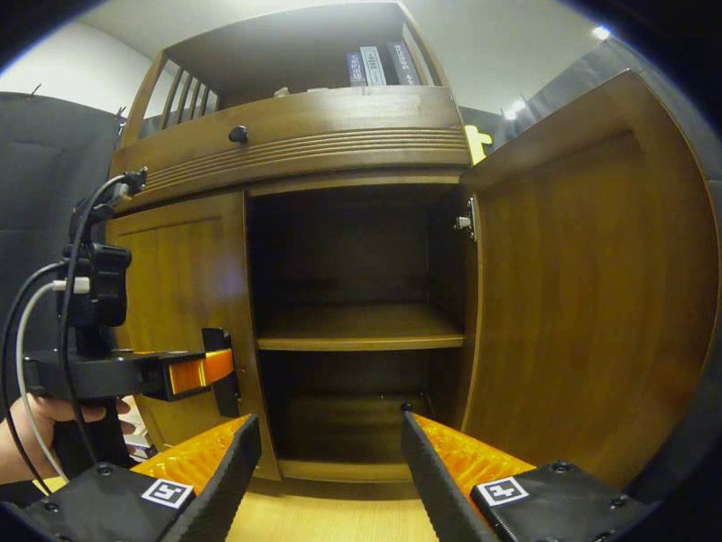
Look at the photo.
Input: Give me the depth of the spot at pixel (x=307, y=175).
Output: ~9.2 centimeters.
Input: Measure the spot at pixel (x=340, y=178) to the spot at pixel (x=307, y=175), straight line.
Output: ~1.1 centimeters.
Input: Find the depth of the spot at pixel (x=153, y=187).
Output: ~9.2 centimeters.
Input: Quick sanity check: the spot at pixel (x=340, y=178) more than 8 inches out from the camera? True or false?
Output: False.
